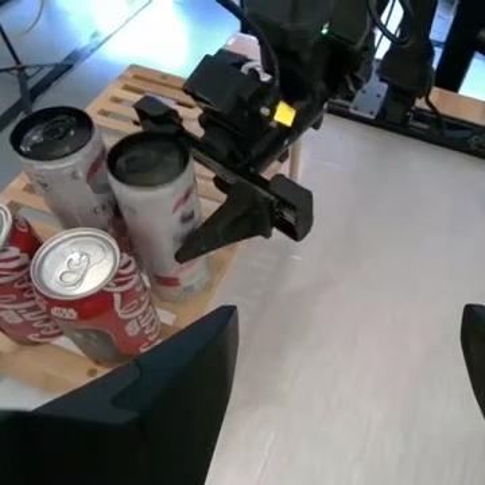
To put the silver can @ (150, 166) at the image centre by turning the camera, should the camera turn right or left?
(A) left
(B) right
A
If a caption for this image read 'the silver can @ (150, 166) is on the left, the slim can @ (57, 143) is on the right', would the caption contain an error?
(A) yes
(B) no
A
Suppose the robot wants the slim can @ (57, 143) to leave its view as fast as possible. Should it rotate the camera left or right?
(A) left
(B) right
B
